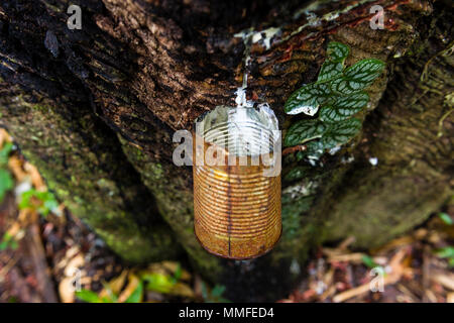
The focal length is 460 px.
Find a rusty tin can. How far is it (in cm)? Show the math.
Position in the image: (237, 181)
Edge pixels: (237, 108), (237, 257)
Size in the image = 257 - 108 = 149 px
Physical size ~ 12.9 cm
Distance = focal length * physical size / size in the image = 460 * 12.9 / 149 = 39.8 cm
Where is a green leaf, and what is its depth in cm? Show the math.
Position in the image: (358, 76)
Edge pixels: (333, 90), (383, 62)
Size in the image = sqrt((383 - 333)**2 + (90 - 62)**2) = 57 px
Physical size ~ 4.8 cm
Distance = focal length * physical size / size in the image = 460 * 4.8 / 57 = 38.7 cm
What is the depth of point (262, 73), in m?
0.358
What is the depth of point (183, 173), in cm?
47.7
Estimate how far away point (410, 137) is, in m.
0.499
